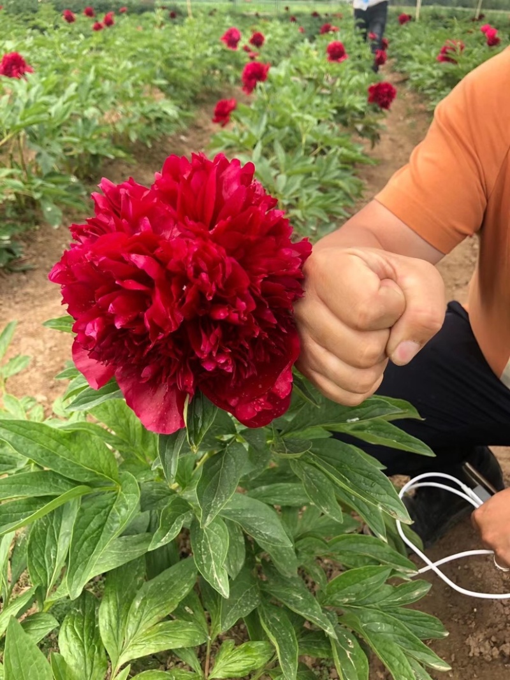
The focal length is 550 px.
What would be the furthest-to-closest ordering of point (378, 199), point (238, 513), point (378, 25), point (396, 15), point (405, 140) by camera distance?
point (396, 15)
point (378, 25)
point (405, 140)
point (378, 199)
point (238, 513)

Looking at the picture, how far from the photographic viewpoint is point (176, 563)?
1002 millimetres

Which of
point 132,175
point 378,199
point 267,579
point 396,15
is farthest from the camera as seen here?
point 396,15

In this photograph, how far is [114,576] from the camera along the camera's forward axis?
0.93 m

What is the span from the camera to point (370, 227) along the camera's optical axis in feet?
3.78

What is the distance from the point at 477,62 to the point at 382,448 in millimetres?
4961

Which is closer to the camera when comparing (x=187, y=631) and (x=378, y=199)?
(x=187, y=631)

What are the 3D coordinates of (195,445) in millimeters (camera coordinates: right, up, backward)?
(-65, -115, -603)

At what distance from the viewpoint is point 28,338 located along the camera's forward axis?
2107mm

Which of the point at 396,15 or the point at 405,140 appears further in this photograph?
the point at 396,15

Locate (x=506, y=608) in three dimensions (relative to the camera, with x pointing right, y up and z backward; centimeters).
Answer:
(60, -64, -132)

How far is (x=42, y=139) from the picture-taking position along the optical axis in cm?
267

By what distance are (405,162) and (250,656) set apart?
13.6ft

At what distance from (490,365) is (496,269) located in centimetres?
26

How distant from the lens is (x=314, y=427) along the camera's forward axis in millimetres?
852

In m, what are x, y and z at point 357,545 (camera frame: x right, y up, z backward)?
(0.19, -0.39, -1.04)

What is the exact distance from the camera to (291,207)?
9.11 feet

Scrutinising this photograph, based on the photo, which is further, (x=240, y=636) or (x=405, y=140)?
(x=405, y=140)

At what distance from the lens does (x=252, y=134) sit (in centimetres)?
285

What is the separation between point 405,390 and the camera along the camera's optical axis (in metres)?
1.44

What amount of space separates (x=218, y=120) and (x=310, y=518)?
2.70 meters

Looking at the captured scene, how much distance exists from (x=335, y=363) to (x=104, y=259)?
0.90ft

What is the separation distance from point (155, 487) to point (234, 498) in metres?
0.14
